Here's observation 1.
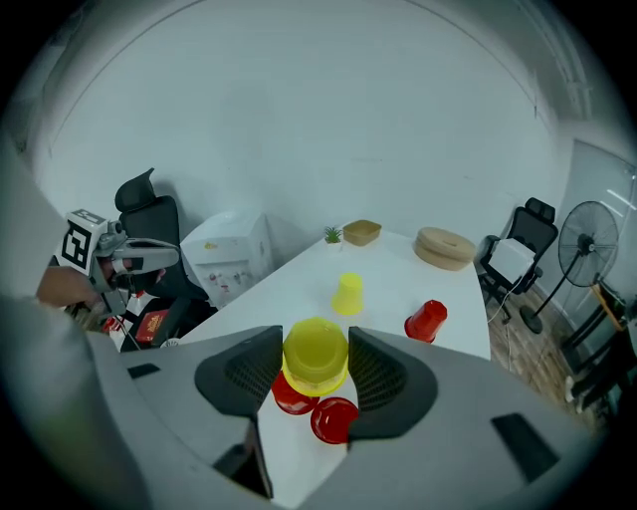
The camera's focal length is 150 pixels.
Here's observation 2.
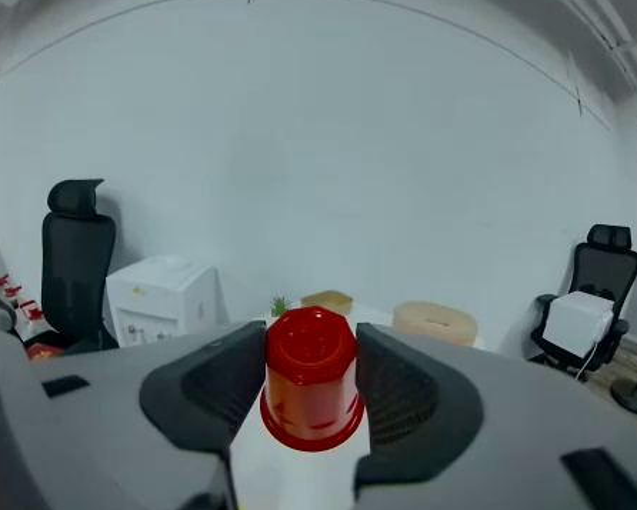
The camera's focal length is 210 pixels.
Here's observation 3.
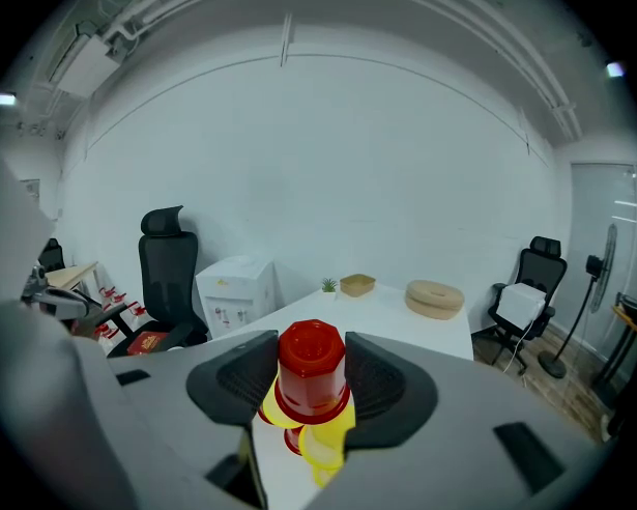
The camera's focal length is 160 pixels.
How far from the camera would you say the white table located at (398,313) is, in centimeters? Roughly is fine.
Roughly 52 cm.

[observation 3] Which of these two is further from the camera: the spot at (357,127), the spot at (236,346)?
The spot at (357,127).

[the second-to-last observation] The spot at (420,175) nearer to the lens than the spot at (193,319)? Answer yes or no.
No.

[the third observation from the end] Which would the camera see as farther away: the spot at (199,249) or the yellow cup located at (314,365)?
The spot at (199,249).

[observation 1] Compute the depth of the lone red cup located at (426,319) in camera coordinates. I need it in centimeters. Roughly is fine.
Roughly 23 cm.

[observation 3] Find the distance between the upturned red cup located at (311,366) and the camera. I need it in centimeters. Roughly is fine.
Roughly 8 cm.

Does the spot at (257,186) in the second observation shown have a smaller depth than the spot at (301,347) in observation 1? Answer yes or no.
No.

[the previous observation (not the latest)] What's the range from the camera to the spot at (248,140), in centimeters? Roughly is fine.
Roughly 76 cm.

